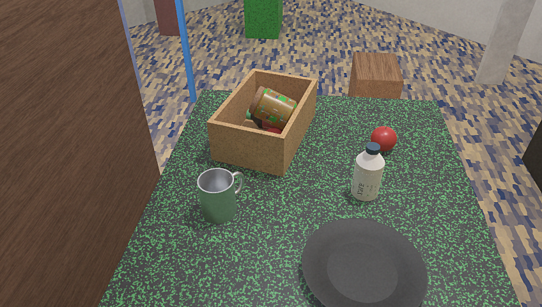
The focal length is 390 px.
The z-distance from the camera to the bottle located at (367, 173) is 864 mm.
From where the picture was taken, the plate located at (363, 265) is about 775 mm away.
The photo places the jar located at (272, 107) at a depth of 983 mm.
